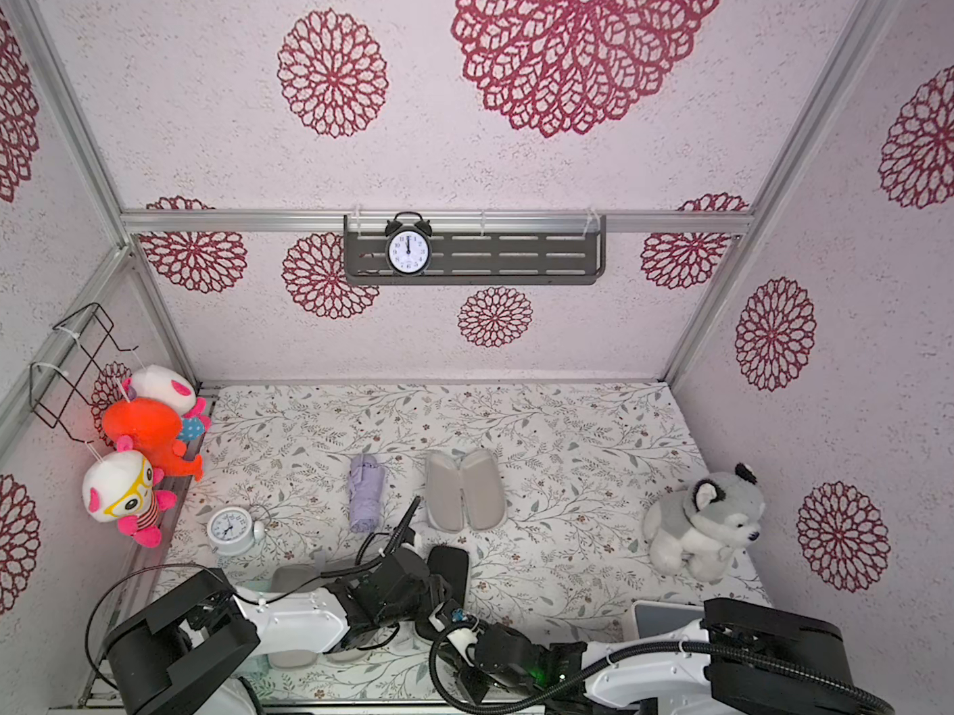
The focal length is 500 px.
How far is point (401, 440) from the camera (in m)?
1.130
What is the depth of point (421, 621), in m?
0.779
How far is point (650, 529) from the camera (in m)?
0.963
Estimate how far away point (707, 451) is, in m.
1.133
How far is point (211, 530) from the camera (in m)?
0.936
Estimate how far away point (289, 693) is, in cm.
80.3
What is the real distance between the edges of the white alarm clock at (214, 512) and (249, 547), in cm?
10.1
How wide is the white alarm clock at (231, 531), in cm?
8.9
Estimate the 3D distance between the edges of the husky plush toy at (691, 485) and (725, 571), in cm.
20.3
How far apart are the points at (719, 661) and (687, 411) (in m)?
0.898
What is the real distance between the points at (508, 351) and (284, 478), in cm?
60.9
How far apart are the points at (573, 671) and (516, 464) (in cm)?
52.1
